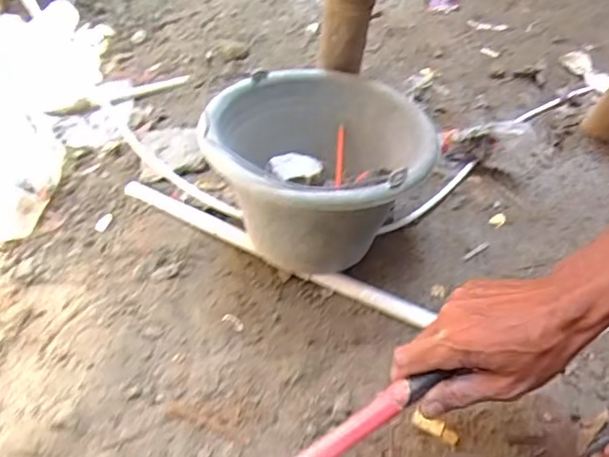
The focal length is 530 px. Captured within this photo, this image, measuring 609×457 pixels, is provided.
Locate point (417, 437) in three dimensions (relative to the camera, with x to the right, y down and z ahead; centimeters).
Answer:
(10.9, 20.0, 50.5)

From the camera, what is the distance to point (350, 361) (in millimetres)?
579

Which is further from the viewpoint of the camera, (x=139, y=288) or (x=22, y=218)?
(x=22, y=218)

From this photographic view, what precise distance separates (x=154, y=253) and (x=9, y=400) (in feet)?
0.728

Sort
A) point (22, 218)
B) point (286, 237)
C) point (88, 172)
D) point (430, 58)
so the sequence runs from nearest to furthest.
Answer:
point (286, 237) < point (22, 218) < point (88, 172) < point (430, 58)

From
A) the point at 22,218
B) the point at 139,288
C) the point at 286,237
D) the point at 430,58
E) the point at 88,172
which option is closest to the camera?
the point at 286,237

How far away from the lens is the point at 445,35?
1042 millimetres

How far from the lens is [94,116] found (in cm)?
85.6

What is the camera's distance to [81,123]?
848 mm

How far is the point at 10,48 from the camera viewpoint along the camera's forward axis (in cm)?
91.9

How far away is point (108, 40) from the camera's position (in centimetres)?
101.5

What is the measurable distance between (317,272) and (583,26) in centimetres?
82.6

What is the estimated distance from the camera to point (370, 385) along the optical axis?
559 millimetres

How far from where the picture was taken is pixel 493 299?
41.3 cm

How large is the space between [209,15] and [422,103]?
0.478m

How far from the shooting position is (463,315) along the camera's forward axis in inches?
16.16

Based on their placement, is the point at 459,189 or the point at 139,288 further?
the point at 459,189

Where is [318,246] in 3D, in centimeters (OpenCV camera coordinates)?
(1.6, 2.0, 58.6)

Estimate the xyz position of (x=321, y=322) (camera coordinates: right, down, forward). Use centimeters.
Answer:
(1.9, 11.0, 61.4)

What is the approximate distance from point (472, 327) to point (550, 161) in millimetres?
501

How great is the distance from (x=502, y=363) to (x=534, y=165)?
0.492 metres

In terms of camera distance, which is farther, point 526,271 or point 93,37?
point 93,37

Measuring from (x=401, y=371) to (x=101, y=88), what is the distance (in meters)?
0.717
